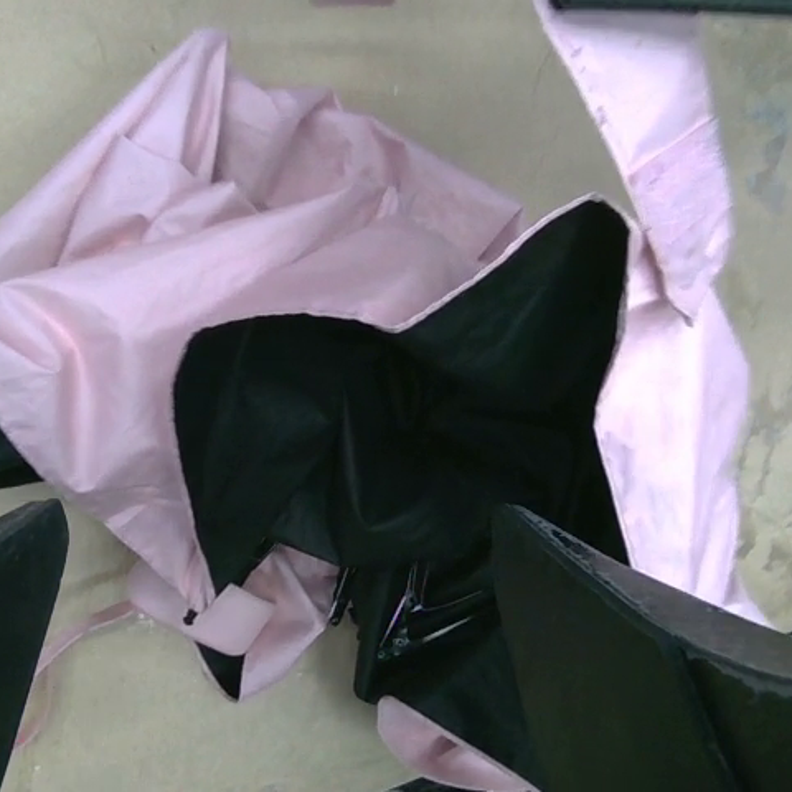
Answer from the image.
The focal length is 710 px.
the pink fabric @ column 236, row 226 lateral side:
Left
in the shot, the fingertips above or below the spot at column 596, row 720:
Above
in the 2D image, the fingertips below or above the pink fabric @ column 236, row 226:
Below
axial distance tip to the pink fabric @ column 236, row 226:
4in
